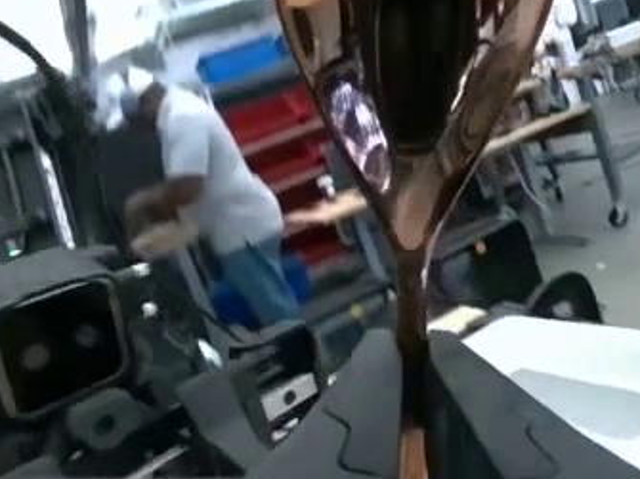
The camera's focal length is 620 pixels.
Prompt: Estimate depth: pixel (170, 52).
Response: roughly 447 centimetres

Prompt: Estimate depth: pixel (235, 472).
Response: roughly 19 centimetres

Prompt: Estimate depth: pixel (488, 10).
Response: roughly 10 centimetres

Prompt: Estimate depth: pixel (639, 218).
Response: roughly 356 centimetres

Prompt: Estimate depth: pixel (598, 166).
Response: roughly 447 centimetres

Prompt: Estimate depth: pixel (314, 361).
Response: roughly 27 centimetres

